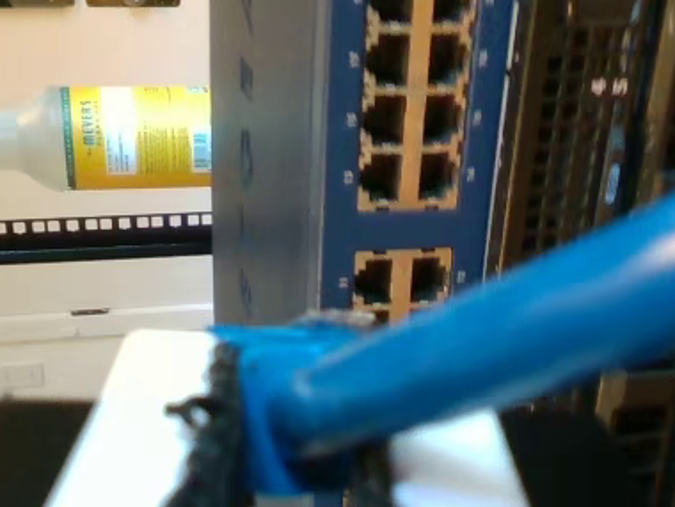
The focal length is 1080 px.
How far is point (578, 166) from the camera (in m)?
0.275
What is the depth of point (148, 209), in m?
1.087
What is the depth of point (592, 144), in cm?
27.3
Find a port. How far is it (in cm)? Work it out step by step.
Position in the image: (382, 120)
Edges: (384, 95), (384, 143)
Apparent size = 143 - 95 = 48 px
Real size ≈ 1.2 cm
Distance = focal length * real size / apparent size = 1080 * 1.2 / 48 = 27.0 cm
